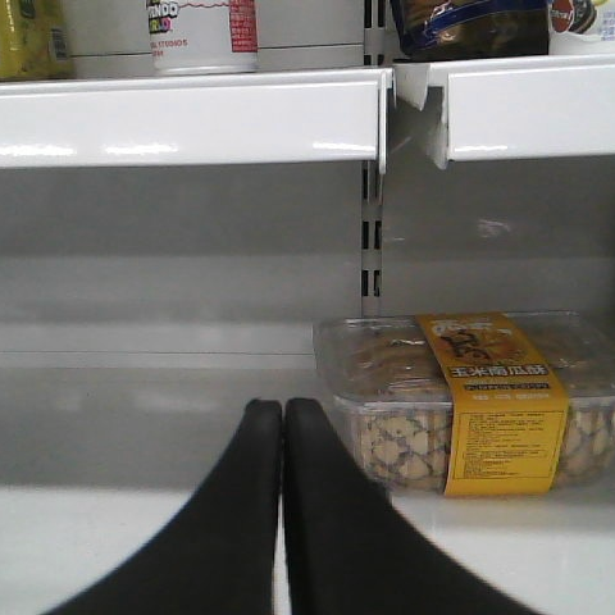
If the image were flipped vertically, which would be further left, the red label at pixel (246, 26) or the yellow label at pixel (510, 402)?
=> The red label.
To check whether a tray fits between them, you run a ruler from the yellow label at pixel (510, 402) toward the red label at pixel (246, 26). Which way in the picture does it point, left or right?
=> Left.
